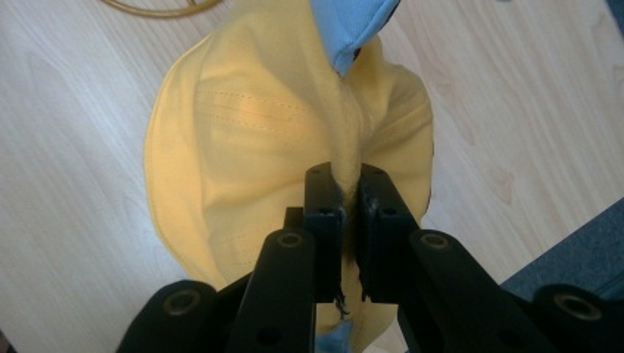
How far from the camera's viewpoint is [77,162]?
0.248 m

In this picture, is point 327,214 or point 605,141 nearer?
point 327,214

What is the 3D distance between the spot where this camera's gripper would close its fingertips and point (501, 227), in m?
0.260

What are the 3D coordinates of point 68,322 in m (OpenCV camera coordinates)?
(-0.191, 0.115, 0.250)

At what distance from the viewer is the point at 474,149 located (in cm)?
29.6

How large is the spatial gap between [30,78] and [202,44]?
13.2cm

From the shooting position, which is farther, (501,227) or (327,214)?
(501,227)

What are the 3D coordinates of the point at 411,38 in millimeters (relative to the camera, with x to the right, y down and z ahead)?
(90, -124, 284)

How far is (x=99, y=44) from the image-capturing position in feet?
0.812

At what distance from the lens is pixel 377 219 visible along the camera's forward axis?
0.257 feet

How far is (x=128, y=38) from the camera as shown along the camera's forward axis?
9.86 inches

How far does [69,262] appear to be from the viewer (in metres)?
0.249

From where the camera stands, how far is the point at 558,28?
30.5cm

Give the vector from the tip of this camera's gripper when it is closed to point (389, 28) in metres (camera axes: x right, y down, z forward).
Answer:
(0.061, -0.140, 0.169)

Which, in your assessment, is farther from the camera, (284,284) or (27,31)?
(27,31)

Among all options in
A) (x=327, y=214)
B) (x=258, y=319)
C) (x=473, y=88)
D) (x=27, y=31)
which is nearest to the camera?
(x=258, y=319)

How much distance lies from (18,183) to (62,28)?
0.123 meters

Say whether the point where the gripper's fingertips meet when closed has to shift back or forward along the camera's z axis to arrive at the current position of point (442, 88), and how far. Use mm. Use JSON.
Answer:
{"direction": "forward", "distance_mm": 178}

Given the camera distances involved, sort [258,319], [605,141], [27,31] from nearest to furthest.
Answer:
[258,319] < [27,31] < [605,141]

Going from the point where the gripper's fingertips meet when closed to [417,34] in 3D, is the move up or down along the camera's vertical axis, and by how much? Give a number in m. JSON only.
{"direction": "up", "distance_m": 0.136}

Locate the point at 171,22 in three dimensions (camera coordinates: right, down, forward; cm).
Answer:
(-11.2, -12.4, 25.5)

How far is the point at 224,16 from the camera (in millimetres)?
260

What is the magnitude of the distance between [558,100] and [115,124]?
0.400 m

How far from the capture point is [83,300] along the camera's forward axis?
0.823 ft

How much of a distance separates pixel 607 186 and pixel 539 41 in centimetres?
16.0

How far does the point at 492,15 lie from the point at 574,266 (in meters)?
1.143

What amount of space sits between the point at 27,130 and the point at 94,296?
0.455 feet
